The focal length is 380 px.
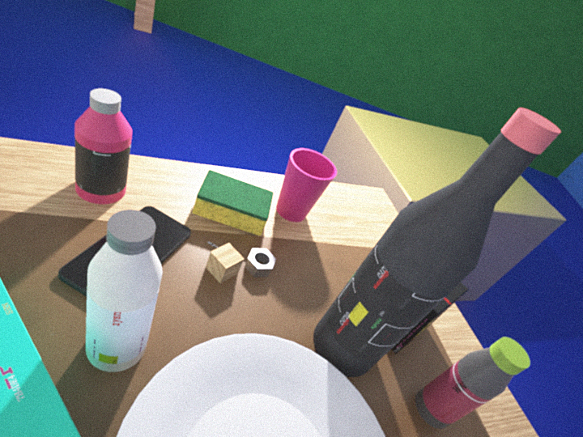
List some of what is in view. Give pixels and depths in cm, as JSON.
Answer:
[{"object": "cup", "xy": [303, 184], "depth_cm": 52.1}, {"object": "bottle", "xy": [426, 252], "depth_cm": 29.9}]

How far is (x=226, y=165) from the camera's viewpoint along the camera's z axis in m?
1.88

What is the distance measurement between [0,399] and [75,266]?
0.541 ft

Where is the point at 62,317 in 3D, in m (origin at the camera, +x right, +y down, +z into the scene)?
(-0.212, 0.092, 0.351)

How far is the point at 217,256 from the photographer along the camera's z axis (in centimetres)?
43.2

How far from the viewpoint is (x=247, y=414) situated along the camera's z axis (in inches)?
13.53

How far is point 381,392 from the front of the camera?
1.363 ft

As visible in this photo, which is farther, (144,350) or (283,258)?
(283,258)

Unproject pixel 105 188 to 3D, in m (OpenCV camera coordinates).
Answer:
(-0.223, -0.035, 0.454)

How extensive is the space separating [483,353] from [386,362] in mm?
118

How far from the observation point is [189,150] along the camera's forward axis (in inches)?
73.12

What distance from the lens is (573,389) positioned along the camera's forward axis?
160.6 cm

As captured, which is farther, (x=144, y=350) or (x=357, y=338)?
(x=357, y=338)

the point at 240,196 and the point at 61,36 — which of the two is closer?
the point at 240,196

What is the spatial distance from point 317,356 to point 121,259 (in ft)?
0.74

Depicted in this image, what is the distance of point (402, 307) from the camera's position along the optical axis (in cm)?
33.3

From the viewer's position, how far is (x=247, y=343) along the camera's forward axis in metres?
0.38

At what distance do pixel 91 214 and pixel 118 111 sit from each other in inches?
5.06
